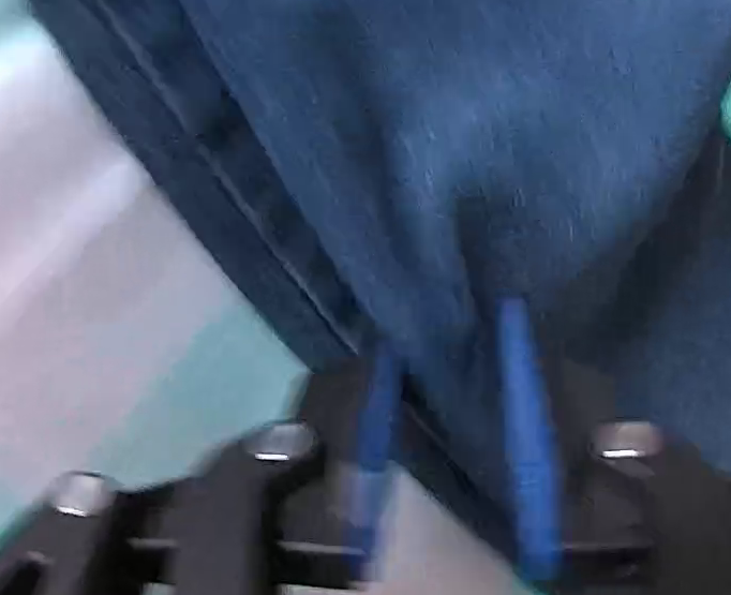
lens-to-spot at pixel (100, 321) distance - 10.3 cm
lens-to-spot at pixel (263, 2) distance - 11.1 cm
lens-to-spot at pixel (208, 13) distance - 10.6 cm
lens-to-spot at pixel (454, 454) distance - 14.5 cm
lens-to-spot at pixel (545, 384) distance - 9.5 cm
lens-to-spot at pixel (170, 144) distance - 10.7 cm
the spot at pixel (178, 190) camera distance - 10.9 cm
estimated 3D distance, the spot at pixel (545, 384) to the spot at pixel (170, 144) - 7.2 cm
